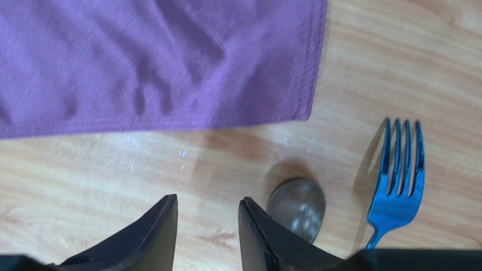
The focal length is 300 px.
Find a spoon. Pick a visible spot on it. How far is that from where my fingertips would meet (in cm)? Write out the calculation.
Where the fingertips would meet: pixel (206, 203), depth ≈ 14.9 cm
Spoon: pixel (297, 205), depth ≈ 16.2 cm
Forward = object depth - fingertip depth = 16.2 - 14.9 = 1.3 cm
Right of the fingertips ≈ 4.8 cm
Down from the fingertips ≈ 0.3 cm
Straight-line distance = √(forward² + right² + down²) = √(1.3² + 4.8² + 0.3²) = 5.0 cm
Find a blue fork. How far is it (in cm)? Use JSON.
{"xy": [399, 176], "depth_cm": 15.8}
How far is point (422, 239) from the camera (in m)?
0.18
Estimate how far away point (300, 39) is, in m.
0.14
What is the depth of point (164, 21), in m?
0.15
